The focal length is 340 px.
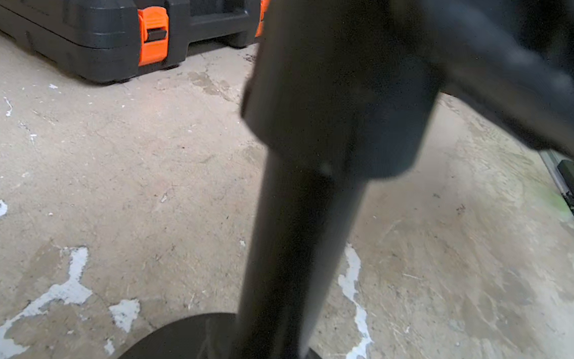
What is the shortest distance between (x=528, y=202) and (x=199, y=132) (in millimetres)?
317

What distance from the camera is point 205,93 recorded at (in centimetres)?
35.3

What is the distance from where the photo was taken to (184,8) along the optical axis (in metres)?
0.345

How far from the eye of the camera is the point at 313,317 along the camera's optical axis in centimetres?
6.4

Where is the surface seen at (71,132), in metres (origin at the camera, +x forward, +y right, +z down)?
(0.246, -0.166, -0.034)

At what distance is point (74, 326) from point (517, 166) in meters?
0.449

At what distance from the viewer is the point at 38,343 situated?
13.6cm

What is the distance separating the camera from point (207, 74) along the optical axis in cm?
39.2

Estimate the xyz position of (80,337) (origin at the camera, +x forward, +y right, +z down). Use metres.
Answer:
(0.142, -0.090, 0.064)

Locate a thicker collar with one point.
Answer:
(342, 106)

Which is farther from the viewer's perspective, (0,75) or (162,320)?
(0,75)

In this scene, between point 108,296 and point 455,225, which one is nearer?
point 108,296

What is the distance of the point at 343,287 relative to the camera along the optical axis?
20.5 cm

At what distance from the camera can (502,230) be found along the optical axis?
0.986ft

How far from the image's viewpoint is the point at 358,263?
0.734 ft

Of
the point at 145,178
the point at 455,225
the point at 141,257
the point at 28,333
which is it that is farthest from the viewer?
the point at 455,225

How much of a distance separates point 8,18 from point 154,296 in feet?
1.059

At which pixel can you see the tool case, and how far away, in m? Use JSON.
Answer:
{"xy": [99, 5], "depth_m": 0.268}

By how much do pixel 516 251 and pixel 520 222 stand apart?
48mm
